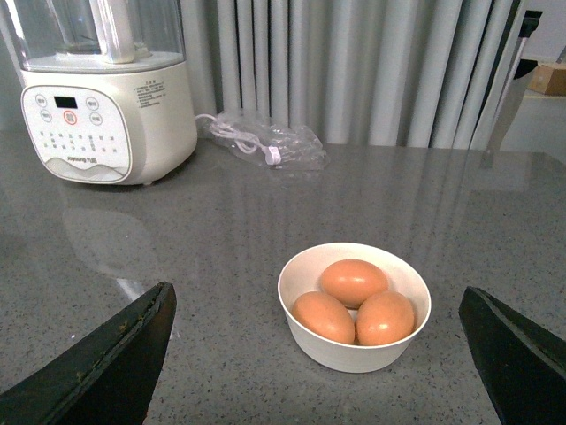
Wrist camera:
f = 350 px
Q: If you could just squeeze the white bowl located at (299, 274) through an opening, would the egg located at (317, 310) make it through that same opening?
A: yes
B: no
A: A
Q: Claim one says the egg located at (317, 310) is the smaller object; claim two says the white bowl located at (299, 274) is the smaller object. Which is right, claim one or claim two?
A: claim one
B: claim two
A: A
